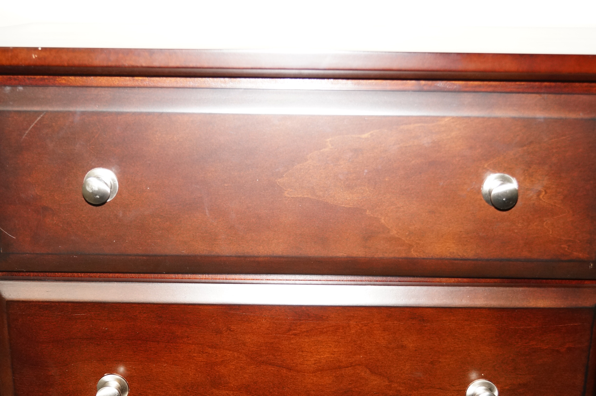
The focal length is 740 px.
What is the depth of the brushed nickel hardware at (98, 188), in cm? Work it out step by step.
Edge pixels: (99, 167), (99, 204)
True size ≈ 4.0 cm
Size in the image = 204 − 167 = 37 px
Depth = focal length × true size / size in the image = 740 × 4.0 / 37 = 80.0 cm
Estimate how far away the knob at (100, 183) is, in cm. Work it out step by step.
Edge pixels: (99, 167), (99, 204)
True size ≈ 4.0 cm
Size in the image = 204 − 167 = 37 px
Depth = focal length × true size / size in the image = 740 × 4.0 / 37 = 80.0 cm
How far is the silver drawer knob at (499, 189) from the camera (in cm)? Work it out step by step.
Edge pixels: (481, 191), (518, 191)
True size ≈ 4.0 cm
Size in the image = 518 − 481 = 37 px
Depth = focal length × true size / size in the image = 740 × 4.0 / 37 = 80.0 cm
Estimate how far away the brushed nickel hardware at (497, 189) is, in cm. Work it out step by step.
Edge pixels: (481, 190), (518, 190)
True size ≈ 4.0 cm
Size in the image = 518 − 481 = 37 px
Depth = focal length × true size / size in the image = 740 × 4.0 / 37 = 80.0 cm
